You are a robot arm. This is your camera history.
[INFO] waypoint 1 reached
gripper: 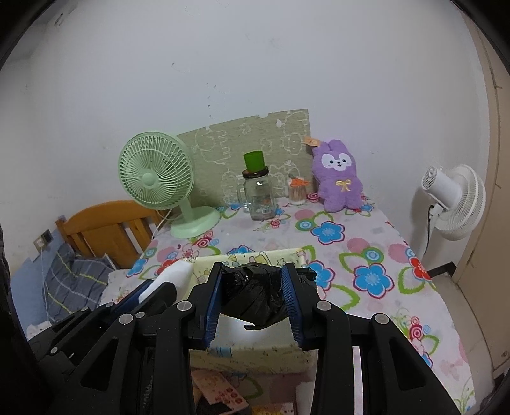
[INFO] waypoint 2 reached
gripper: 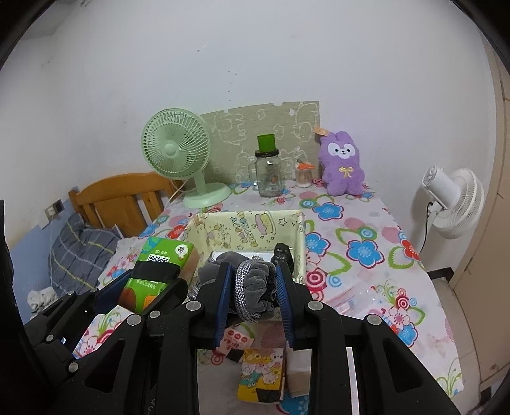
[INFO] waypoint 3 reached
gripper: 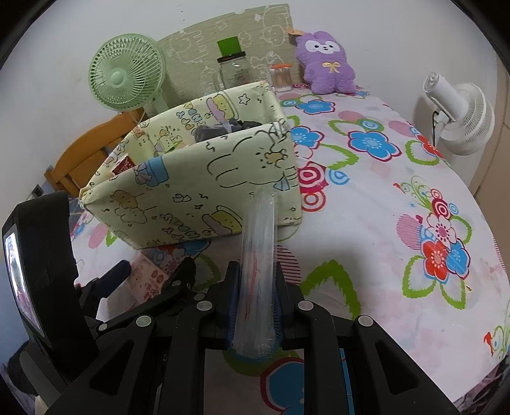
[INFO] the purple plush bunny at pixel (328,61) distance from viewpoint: 33.1 cm
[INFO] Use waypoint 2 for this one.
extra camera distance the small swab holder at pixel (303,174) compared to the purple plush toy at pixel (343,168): 8.2 cm
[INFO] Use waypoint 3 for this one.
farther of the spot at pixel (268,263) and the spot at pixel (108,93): the spot at pixel (108,93)
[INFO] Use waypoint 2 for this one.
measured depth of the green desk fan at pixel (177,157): 48.2 cm
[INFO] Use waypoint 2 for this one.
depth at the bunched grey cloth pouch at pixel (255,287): 11.0 cm
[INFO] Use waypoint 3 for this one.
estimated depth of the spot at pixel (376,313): 10.8 cm
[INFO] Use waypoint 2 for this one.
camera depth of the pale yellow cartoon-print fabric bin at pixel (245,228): 34.8 cm
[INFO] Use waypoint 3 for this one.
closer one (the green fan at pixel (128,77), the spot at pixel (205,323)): the spot at pixel (205,323)
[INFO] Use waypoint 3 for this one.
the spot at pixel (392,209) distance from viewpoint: 15.5 cm
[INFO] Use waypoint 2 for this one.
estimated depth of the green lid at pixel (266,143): 52.6 cm
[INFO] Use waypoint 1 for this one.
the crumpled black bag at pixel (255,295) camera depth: 10.3 cm
